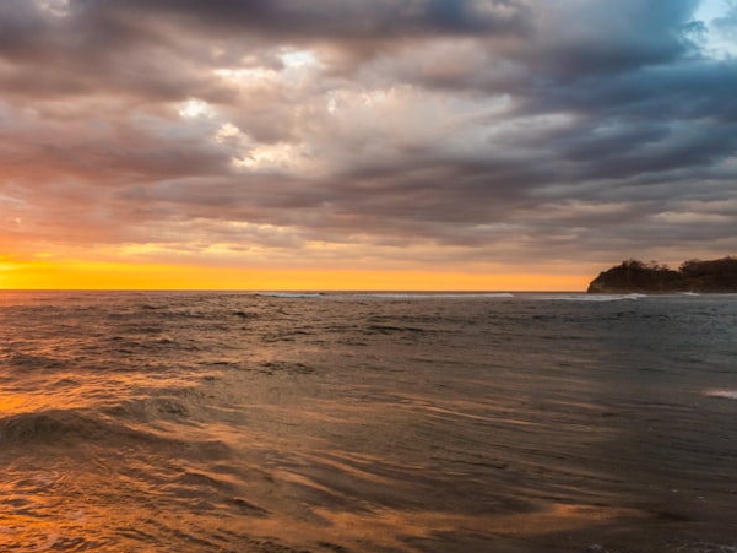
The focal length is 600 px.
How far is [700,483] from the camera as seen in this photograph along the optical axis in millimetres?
9807

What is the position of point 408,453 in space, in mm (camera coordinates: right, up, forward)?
(689, -3261, 11405)

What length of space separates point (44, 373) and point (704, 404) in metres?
21.5

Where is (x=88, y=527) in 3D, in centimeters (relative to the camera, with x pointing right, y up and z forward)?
(-359, -323, 748)

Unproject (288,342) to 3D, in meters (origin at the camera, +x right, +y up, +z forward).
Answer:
(-4.94, -4.04, 36.26)

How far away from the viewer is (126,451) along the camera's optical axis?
11.4m

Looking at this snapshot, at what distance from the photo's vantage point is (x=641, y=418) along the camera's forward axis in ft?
49.3

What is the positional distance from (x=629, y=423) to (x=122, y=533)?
11302 millimetres

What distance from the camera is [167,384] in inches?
766

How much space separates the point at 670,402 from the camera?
17472mm

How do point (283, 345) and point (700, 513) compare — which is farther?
point (283, 345)

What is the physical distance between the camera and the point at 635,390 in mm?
19483

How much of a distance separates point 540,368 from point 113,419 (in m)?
16.8

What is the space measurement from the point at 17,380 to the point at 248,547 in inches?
666

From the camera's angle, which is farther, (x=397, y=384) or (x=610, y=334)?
(x=610, y=334)

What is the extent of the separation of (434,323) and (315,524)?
49.6 metres

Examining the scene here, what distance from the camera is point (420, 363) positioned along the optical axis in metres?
26.3

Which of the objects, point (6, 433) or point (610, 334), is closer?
point (6, 433)

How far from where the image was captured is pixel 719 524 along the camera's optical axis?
8.08 metres

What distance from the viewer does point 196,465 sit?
10497 millimetres

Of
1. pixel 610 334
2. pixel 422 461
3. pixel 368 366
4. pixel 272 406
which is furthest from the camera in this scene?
pixel 610 334

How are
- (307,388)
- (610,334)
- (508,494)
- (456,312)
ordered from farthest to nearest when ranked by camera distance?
1. (456,312)
2. (610,334)
3. (307,388)
4. (508,494)

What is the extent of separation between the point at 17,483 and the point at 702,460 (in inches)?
455
